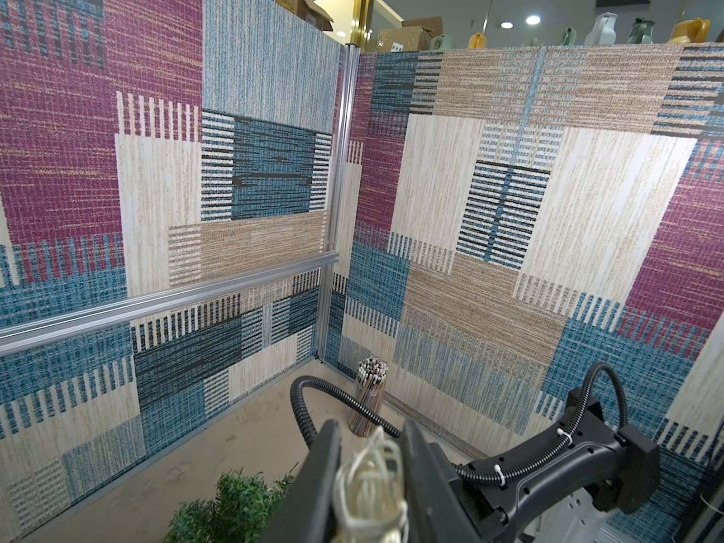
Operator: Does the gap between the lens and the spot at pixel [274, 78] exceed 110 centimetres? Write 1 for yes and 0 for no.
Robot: 0
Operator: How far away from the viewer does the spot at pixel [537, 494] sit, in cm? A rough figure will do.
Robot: It's about 31 centimetres away.
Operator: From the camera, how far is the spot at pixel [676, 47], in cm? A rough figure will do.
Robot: 47 centimetres or so.
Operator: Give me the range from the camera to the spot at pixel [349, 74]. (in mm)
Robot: About 834 millimetres.
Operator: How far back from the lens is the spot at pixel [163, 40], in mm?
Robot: Roughly 501 millimetres from the viewpoint.
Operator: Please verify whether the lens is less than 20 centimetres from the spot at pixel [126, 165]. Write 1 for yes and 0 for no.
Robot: 0
